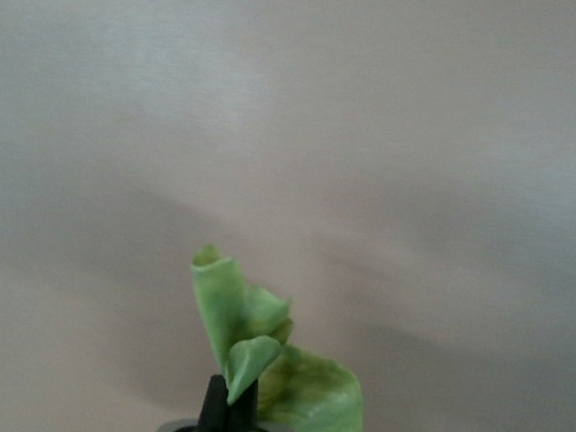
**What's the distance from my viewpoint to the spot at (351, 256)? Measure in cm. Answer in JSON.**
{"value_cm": 24.0}

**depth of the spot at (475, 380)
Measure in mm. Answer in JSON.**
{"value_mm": 244}

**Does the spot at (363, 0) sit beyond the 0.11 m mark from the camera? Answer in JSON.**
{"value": true}

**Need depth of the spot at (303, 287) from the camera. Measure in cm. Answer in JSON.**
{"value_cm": 24.6}

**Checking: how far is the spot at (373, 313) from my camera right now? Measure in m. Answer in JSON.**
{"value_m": 0.244}

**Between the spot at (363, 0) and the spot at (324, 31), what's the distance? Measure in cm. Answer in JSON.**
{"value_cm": 2.2}

